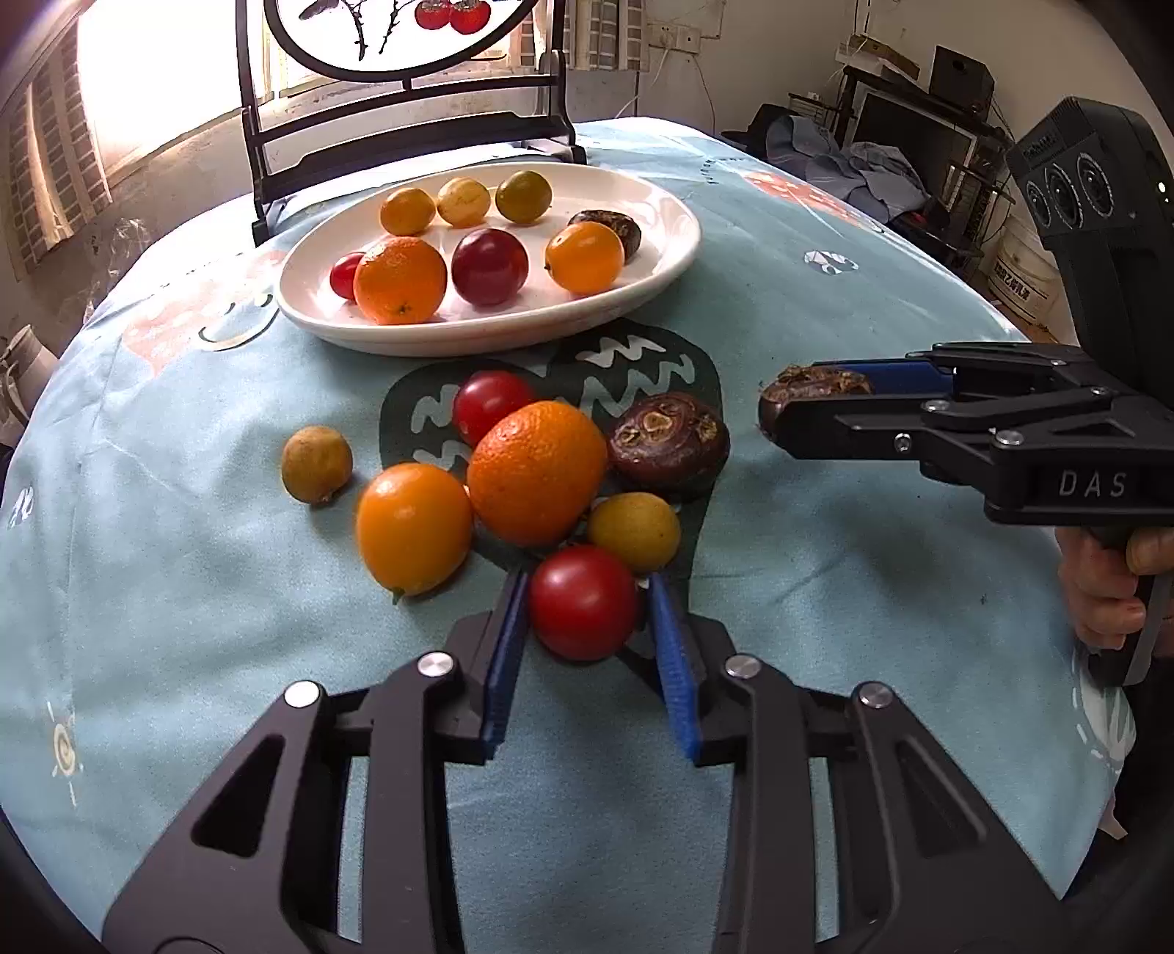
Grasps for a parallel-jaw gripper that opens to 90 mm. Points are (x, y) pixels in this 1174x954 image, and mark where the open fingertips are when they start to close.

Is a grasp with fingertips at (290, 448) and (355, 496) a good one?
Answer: Yes

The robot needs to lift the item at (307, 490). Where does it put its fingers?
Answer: [[263, 528], [373, 417]]

